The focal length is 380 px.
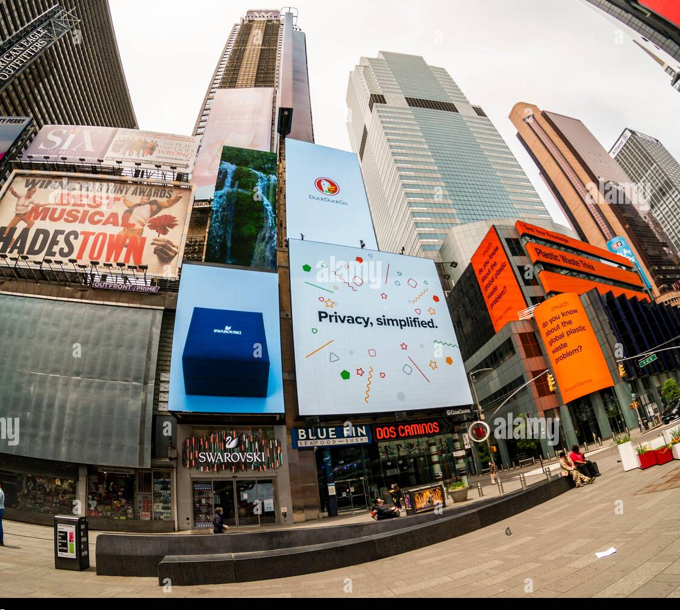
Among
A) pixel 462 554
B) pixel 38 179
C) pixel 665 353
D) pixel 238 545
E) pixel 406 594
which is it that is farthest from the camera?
pixel 665 353

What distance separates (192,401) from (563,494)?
1882cm

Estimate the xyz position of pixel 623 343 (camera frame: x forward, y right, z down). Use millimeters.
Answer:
(49744, 37535, 5068)

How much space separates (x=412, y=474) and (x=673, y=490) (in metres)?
21.2

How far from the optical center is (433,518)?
14.3 meters

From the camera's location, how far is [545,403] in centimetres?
4991

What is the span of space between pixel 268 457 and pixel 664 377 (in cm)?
6417

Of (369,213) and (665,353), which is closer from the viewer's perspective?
(369,213)

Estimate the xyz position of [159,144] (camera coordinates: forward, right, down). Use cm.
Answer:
(3433, -1601, -1436)

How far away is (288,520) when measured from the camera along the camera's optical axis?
23.2 m

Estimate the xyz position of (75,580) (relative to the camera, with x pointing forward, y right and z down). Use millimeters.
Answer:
(9054, -6080, 6323)

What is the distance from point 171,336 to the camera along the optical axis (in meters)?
25.8

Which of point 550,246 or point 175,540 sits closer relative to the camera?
point 175,540

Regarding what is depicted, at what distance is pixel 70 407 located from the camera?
21788 millimetres

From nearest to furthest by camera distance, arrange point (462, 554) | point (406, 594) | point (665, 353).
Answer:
point (406, 594)
point (462, 554)
point (665, 353)

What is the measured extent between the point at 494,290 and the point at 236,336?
50647 millimetres

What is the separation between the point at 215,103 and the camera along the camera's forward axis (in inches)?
1755

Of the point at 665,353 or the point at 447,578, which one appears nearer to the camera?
the point at 447,578

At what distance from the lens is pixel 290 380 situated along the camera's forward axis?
27.0 meters

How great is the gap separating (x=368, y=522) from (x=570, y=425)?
45.4 metres

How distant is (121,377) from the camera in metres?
23.1

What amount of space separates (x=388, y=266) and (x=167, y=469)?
22190 millimetres

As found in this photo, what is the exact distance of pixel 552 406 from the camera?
50236 mm
